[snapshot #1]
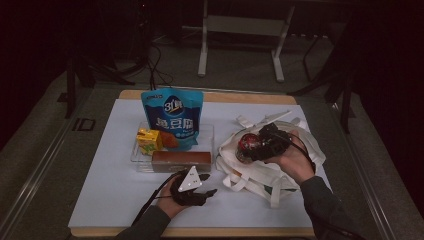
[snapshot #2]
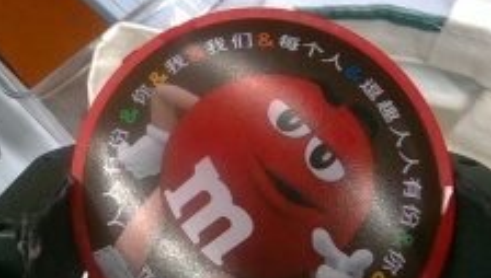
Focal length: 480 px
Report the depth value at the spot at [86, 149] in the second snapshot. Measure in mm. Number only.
86
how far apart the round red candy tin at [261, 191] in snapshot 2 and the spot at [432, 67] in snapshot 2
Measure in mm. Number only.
101
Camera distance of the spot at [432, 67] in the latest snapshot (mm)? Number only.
162
